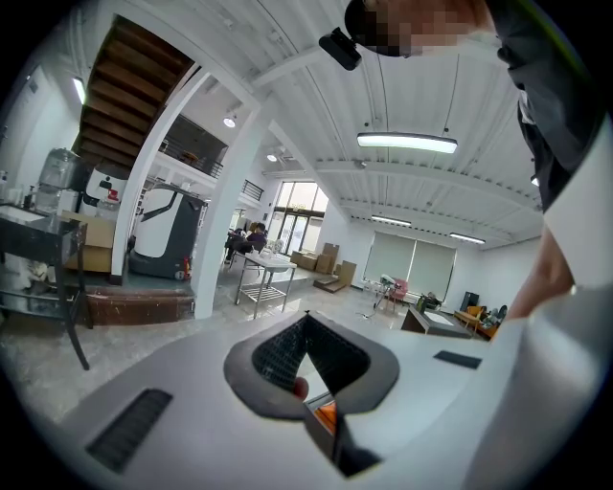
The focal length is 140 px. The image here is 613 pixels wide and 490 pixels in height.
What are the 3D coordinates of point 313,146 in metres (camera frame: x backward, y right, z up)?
(-2.330, 0.143, 1.711)

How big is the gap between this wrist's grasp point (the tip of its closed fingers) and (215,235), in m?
1.554

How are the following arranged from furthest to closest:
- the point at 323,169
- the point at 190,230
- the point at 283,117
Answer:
the point at 323,169 > the point at 283,117 > the point at 190,230

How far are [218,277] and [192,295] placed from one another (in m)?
0.777

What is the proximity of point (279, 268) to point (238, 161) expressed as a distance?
58.12 inches

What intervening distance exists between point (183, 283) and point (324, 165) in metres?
2.990

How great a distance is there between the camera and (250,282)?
2198mm

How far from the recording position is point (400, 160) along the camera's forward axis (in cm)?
192.3

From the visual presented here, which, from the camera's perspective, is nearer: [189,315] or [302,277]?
[189,315]

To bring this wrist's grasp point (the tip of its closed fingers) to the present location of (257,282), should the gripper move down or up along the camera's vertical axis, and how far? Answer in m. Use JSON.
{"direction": "down", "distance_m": 0.638}

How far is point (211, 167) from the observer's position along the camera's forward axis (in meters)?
5.618

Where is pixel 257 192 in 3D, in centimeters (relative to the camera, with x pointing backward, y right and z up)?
(-639.6, -228.1, 228.8)

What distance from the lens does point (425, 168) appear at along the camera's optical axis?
1.776 m

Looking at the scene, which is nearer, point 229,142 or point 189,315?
point 189,315

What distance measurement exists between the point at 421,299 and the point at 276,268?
6.182 feet

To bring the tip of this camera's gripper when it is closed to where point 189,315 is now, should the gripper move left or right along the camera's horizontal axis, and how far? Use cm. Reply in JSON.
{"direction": "left", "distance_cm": 124.7}

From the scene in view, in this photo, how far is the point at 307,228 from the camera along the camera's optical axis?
5784 millimetres

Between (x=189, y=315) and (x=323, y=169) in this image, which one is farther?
(x=323, y=169)

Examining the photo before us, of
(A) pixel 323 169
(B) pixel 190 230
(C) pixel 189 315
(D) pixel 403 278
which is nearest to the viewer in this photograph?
(C) pixel 189 315

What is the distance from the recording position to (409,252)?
457.8 cm

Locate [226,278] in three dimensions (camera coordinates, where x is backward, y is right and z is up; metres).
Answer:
(-2.075, -1.250, -0.580)

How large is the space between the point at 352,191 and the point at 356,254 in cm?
248.6

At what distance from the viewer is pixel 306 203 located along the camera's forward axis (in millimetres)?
5765

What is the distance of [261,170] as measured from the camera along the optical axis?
633.5 centimetres

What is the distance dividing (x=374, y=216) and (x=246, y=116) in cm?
561.8

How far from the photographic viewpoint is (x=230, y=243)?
109.34 inches

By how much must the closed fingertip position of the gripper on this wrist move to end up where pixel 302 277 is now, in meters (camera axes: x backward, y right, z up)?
(-3.743, -0.106, -0.921)
